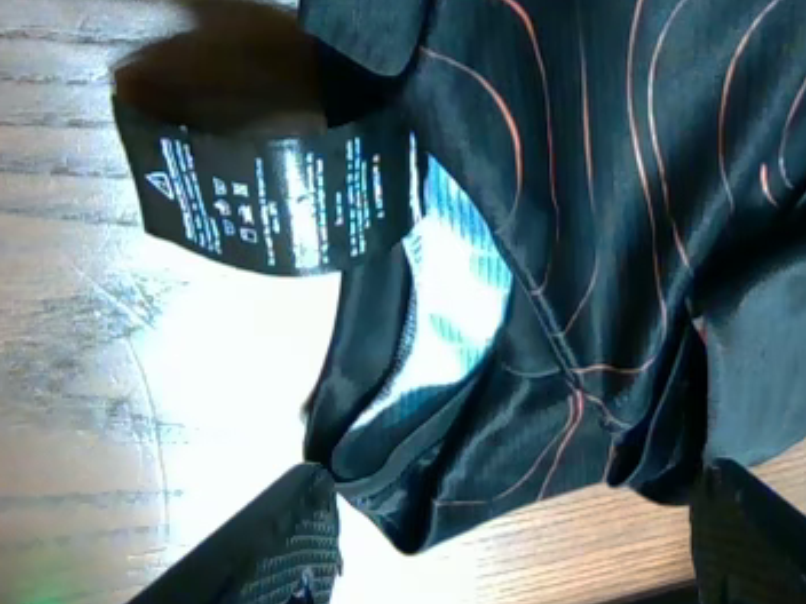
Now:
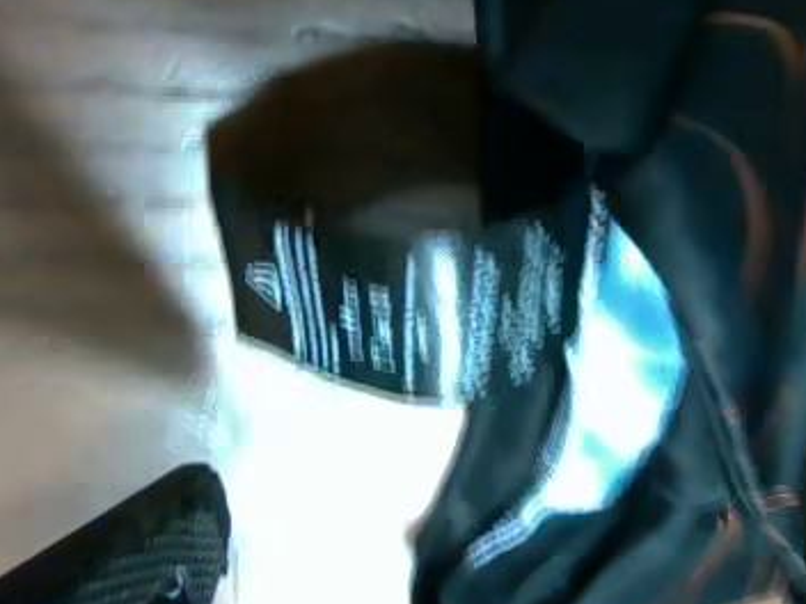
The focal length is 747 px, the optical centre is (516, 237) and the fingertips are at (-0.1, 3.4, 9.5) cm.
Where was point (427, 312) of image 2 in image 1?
[278, 200]
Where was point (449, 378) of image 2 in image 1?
[300, 251]
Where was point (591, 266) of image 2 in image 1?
[415, 173]
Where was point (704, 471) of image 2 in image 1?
[536, 349]
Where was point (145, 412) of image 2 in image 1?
[79, 293]
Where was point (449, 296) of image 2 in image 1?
[294, 187]
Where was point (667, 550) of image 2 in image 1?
[516, 418]
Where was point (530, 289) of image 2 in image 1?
[355, 183]
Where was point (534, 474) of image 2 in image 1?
[398, 353]
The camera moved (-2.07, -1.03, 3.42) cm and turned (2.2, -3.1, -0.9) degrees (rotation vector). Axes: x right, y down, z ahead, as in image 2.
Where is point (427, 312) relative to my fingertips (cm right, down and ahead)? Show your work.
In image 1: (278, 200)
Lens distortion: small
Corrected for the turn = (278, 200) rotated by (-2.2, 3.1, 0.9) degrees = (322, 226)
Disparity in x = 322 - 427 = -105 px
Pixels from centre = 322 - 516 = -194 px
Depth = (focal length · move right - pixels from centre · move ahead) / disparity = (747 · (-2.07) - (-194) · 3.42) / (-105) = (-1546.29 - (-663.48)) / (-105) = -882.81 / (-105) = 8.4 cm
Right of the camera = (x - centre x) · depth / focal length = (427 - 516) · 8.4 / 747 = -1.0 cm
Down from the camera = (y - centre y) · depth / focal length = (312 - 237) · 8.4 / 747 = 0.8 cm
From the fingertips = (right, down, depth) - fingertips = (-1.0, 0.8, 8.4) - (-0.1, 3.4, 9.5) = (-0.9, -2.6, -1.1) cm
If I closed now, would that point be between the fingertips? no
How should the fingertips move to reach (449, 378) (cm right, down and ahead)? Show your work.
In image 1: (300, 251)
Lens distortion: small
Corrected for the turn = (300, 251) rotated by (-2.2, 3.1, 0.9) degrees = (342, 276)
Disparity in x = 342 - 449 = -107 px
Pixels from centre = 342 - 516 = -174 px
Depth = (focal length · move right - pixels from centre · move ahead) / disparity = (747 · (-2.07) - (-174) · 3.42) / (-107) = (-1546.29 - (-595.08)) / (-107) = -951.21 / (-107) = 8.9 cm
Right of the camera = (x - centre x) · depth / focal length = (449 - 516) · 8.9 / 747 = -0.8 cm
Down from the camera = (y - centre y) · depth / focal length = (378 - 237) · 8.9 / 747 = 1.7 cm
From the fingertips = (right, down, depth) - fingertips = (-0.8, 1.7, 8.9) - (-0.1, 3.4, 9.5) = (-0.7, -1.7, -0.6) cm
If I closed now, would that point be between the fingertips? maybe
